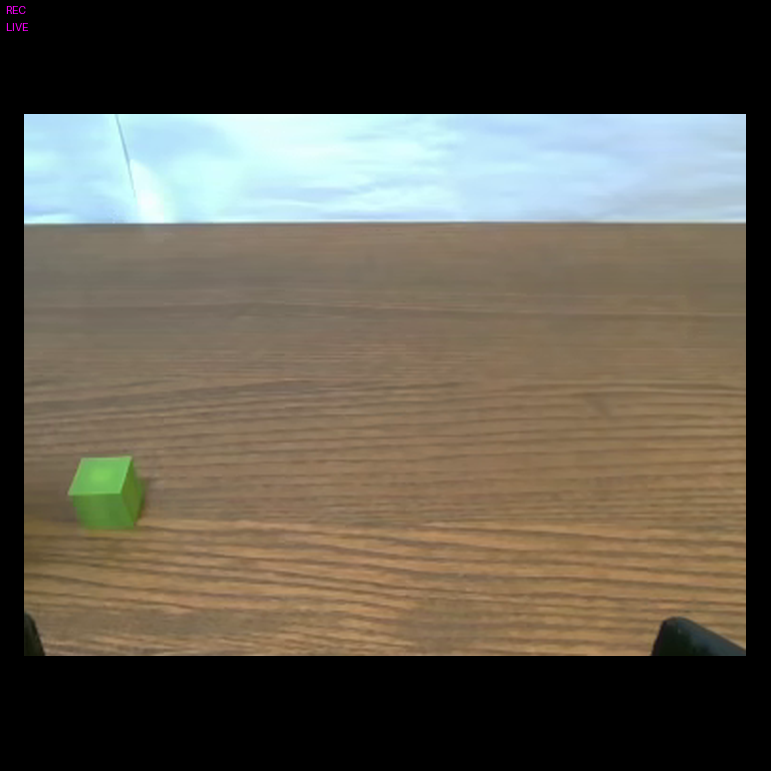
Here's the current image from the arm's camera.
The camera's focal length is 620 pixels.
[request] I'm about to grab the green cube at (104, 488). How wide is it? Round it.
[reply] 4 cm
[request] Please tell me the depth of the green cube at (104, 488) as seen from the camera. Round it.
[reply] 31 cm
